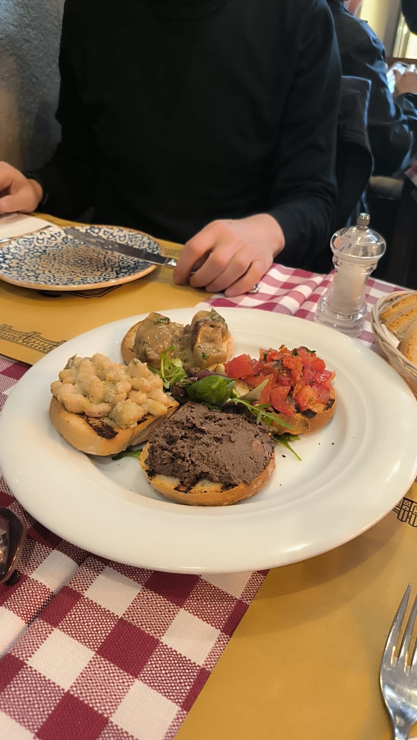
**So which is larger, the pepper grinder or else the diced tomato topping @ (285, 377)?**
the pepper grinder

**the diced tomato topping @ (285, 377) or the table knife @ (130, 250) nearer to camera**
the diced tomato topping

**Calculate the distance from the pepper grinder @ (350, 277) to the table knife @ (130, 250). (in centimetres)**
23.2 cm

